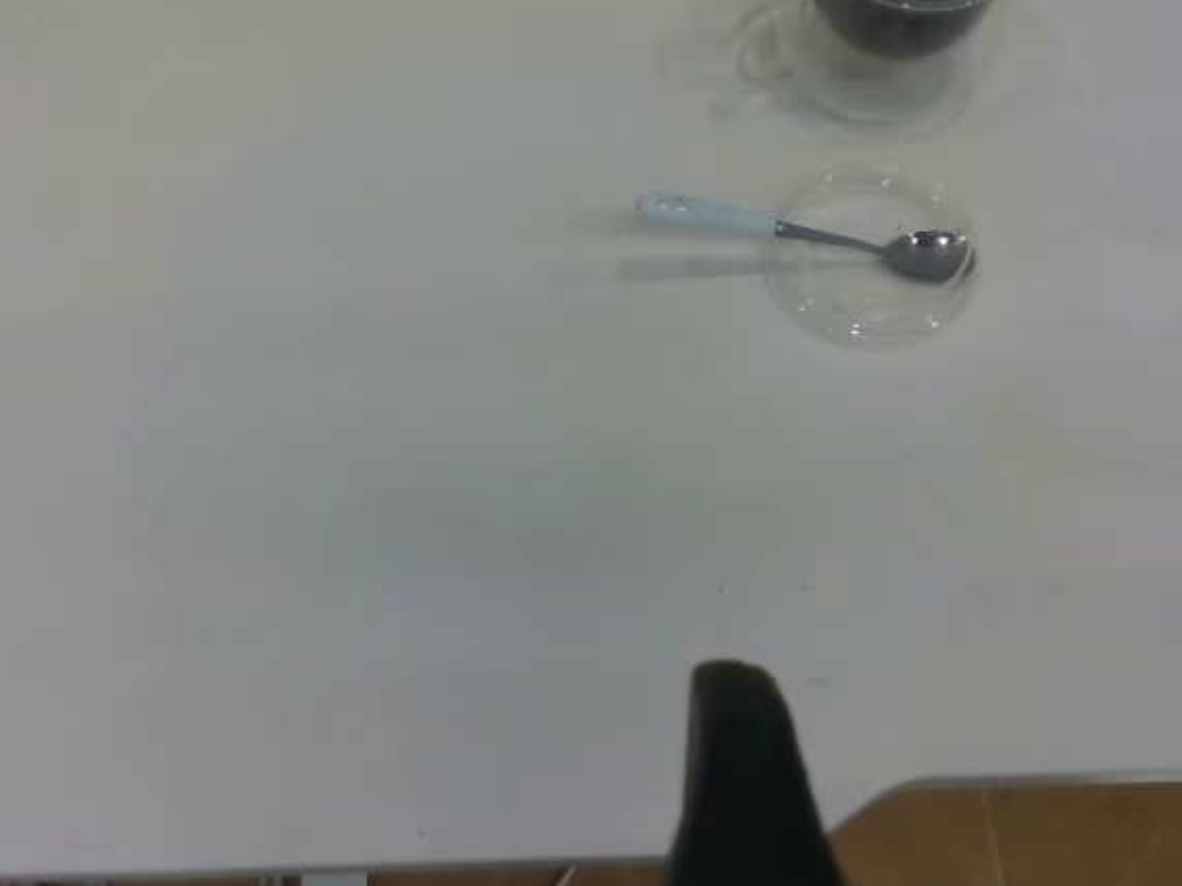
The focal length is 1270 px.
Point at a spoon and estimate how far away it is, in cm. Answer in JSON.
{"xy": [928, 257], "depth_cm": 54.5}
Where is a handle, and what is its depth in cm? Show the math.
Pixel: (666, 209)
Edges: (636, 205), (777, 224)
Size in pixels = sqrt((777 - 636)^2 + (224 - 205)^2) = 142 px
Real size: about 6.2 cm
Distance = focal length * real size / size in pixels = 1270 * 6.2 / 142 = 55.5 cm
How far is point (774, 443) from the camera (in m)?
0.514
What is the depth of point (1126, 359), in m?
0.528
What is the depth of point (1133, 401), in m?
0.520
